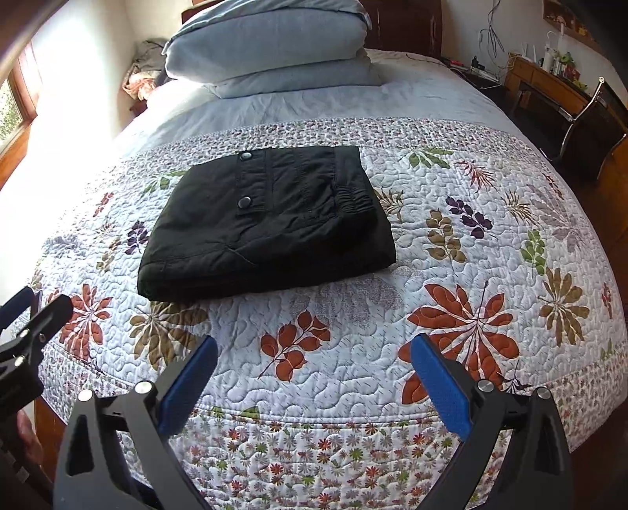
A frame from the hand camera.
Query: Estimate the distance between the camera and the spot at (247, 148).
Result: 496 millimetres.
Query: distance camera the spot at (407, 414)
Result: 197 millimetres.
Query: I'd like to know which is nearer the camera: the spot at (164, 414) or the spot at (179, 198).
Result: The spot at (164, 414).
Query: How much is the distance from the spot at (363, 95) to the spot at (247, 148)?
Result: 414 millimetres.
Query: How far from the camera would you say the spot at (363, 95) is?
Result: 596 millimetres.
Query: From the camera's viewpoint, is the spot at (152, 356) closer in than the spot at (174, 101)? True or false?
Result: True.
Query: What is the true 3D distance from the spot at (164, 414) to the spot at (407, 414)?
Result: 222 millimetres.
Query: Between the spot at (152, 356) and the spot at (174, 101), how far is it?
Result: 1086 millimetres.
